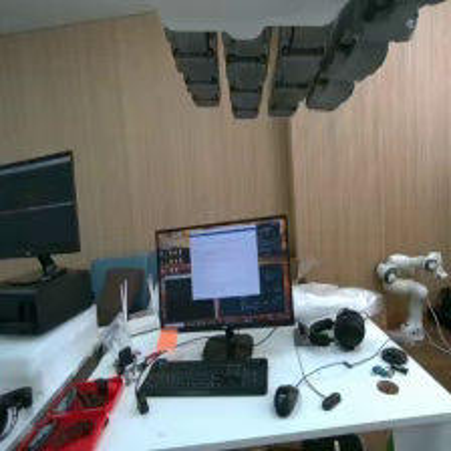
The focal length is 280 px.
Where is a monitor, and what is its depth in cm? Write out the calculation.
Position in the image: (228, 278)
Endpoints: (160, 293), (291, 284)
Size in the image = sqrt((291 - 160)**2 + (293 - 284)**2) = 131 px
Actual size ~ 52.9 cm
Depth = focal length * actual size / size in the image = 280 * 52.9 / 131 = 113.1 cm
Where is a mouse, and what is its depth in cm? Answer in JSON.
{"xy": [284, 399], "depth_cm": 78.8}
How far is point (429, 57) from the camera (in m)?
2.553
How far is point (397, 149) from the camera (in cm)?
258.2
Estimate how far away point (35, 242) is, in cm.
121.4
